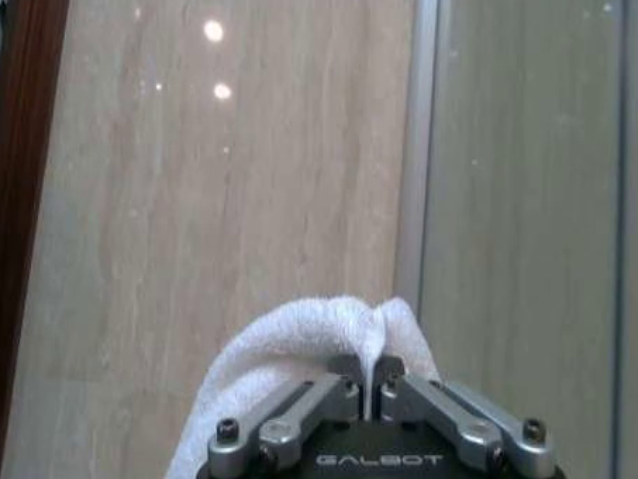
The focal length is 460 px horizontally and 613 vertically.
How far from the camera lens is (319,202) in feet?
2.32

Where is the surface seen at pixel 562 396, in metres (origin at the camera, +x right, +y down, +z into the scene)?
(0.212, 0.102, 0.388)

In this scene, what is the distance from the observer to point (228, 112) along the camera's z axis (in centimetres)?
68.8

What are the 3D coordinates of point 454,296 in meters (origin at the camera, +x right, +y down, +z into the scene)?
(0.205, 0.064, 0.685)

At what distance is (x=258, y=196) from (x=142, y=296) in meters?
0.19

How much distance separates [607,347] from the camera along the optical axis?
345mm

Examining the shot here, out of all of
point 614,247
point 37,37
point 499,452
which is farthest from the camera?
point 37,37

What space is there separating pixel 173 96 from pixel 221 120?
0.237ft

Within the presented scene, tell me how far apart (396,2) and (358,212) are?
0.28 meters

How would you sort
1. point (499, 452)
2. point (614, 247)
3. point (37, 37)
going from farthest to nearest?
point (37, 37) → point (614, 247) → point (499, 452)

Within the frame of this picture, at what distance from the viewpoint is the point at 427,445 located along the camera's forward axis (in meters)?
0.14

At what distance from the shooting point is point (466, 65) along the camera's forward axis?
0.71m

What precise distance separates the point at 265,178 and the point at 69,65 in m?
0.29

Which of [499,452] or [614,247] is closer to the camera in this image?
[499,452]

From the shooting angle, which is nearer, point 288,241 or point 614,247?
point 614,247

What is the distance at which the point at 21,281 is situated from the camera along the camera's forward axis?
607 millimetres

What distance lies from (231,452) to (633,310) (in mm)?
333

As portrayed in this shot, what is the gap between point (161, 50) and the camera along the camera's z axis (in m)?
0.67

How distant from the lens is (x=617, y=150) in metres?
0.35

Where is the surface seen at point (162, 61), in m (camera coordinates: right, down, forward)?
(-0.228, -0.197, 0.673)

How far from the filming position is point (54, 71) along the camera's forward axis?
2.054 ft

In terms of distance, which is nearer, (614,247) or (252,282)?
(614,247)

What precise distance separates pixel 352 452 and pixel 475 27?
701mm
